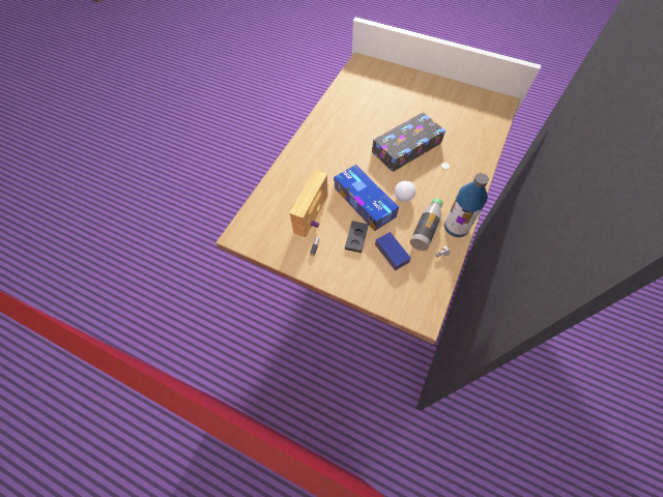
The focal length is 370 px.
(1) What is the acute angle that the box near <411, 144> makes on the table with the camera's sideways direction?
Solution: 36 degrees
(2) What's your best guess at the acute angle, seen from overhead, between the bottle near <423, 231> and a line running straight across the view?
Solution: 64 degrees
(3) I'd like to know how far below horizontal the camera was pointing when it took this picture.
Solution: 61 degrees
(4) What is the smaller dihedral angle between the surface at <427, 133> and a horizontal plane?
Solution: 1 degree
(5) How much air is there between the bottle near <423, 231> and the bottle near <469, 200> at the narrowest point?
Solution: 1.4 cm
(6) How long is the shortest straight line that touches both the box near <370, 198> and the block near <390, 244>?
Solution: 3.3 cm
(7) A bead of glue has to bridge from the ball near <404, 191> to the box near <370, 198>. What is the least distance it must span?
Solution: 2.9 cm
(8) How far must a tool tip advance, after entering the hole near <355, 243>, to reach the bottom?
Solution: 0.5 cm
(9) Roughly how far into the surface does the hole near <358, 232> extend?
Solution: 0.8 cm
